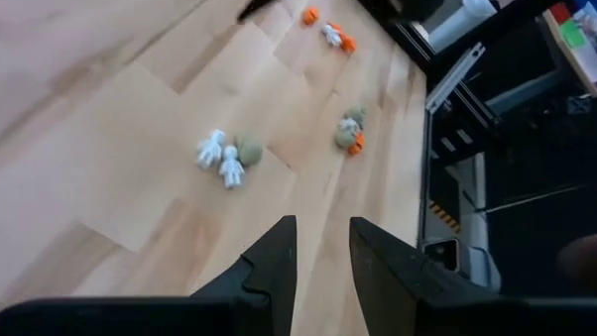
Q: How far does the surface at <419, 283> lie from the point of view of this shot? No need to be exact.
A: 63 millimetres
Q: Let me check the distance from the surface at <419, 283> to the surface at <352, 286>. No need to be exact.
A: 261 millimetres
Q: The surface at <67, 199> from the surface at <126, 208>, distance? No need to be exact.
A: 33 millimetres
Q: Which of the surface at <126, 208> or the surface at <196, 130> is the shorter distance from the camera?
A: The surface at <126, 208>
